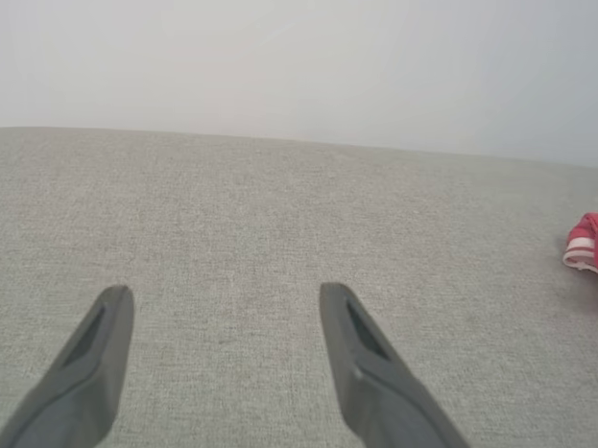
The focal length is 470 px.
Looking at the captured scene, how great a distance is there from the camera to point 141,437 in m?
0.184

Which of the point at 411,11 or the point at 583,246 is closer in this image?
the point at 583,246

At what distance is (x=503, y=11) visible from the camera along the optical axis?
618 mm

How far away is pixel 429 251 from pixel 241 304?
0.416 ft

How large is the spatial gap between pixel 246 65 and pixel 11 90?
0.315 meters

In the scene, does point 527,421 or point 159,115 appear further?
point 159,115

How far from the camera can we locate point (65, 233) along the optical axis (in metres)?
0.280

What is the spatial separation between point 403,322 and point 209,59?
1.504ft

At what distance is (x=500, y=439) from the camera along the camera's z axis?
0.694 ft

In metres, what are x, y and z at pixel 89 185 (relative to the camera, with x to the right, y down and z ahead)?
(-0.159, -0.029, 0.331)

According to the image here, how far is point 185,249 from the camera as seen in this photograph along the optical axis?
0.280m

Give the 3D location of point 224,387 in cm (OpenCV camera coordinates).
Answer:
(-3.5, 7.4, 20.9)

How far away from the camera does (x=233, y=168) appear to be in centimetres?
37.3

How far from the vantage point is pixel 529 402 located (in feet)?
0.747

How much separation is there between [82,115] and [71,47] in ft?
0.297

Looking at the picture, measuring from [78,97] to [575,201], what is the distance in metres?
0.566

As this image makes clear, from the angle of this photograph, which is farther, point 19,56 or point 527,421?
point 19,56

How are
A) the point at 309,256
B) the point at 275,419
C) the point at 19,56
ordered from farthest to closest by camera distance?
the point at 19,56 → the point at 309,256 → the point at 275,419

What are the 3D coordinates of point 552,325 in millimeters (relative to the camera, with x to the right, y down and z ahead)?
(133, 54, 267)

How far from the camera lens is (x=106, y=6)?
531 millimetres

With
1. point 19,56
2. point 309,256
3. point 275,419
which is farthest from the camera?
point 19,56

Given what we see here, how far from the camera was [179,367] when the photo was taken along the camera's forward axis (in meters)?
0.213

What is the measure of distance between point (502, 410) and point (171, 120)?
1.742 ft
